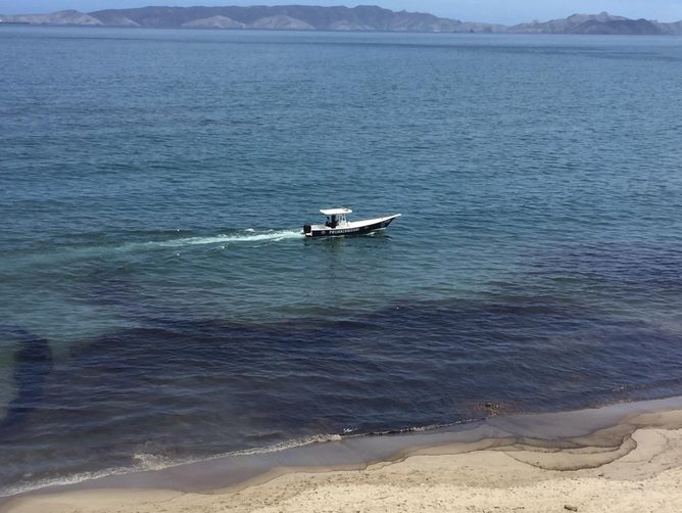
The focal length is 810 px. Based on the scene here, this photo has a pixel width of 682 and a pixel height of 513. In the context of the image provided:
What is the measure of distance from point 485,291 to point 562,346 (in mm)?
9828

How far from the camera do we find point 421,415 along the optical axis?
41969mm

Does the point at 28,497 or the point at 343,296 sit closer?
the point at 28,497

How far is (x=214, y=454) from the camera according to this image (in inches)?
1487

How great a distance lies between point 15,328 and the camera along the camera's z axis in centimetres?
5091

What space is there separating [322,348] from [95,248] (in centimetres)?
2495

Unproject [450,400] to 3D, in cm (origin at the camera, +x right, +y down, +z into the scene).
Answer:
(594, 777, 4362)

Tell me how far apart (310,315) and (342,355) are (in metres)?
6.74

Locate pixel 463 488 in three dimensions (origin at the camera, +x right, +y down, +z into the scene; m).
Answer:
(5.10, 9.71, 33.69)

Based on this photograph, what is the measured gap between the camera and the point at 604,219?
256ft

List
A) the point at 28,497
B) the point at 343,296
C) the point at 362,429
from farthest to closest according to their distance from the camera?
the point at 343,296 → the point at 362,429 → the point at 28,497

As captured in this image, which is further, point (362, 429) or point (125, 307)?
point (125, 307)

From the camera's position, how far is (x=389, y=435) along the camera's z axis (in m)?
39.8

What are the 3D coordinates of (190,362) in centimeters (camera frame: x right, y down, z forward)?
(-875, 614, 4684)

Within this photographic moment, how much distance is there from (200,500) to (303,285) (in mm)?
28287

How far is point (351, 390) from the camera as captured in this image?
44.2m

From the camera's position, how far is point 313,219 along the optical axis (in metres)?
75.4

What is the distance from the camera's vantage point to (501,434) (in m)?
40.2

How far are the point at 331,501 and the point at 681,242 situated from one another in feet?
169

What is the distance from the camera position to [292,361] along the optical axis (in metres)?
47.5

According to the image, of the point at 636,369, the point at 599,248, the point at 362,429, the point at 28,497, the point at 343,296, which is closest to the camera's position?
the point at 28,497

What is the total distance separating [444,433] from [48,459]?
18830 millimetres

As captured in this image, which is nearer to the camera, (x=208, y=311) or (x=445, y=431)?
(x=445, y=431)
